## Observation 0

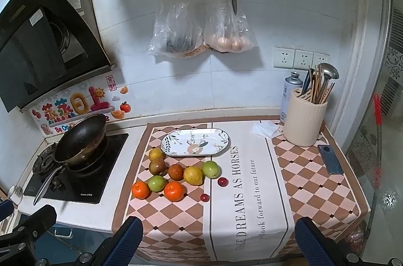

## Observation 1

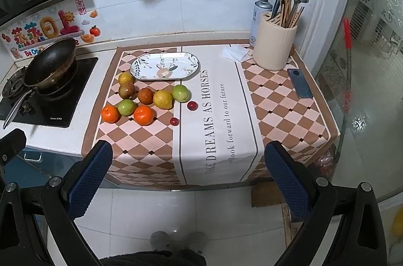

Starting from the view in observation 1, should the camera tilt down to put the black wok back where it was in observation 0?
no
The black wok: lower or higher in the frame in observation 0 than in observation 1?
lower
